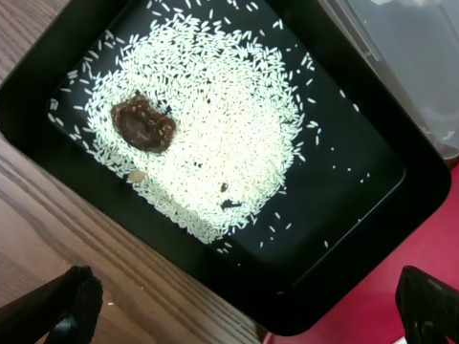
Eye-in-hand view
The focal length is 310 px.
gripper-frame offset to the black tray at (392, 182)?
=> right: 124 mm, down: 52 mm, forward: 166 mm
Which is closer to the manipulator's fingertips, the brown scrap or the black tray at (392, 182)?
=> brown scrap
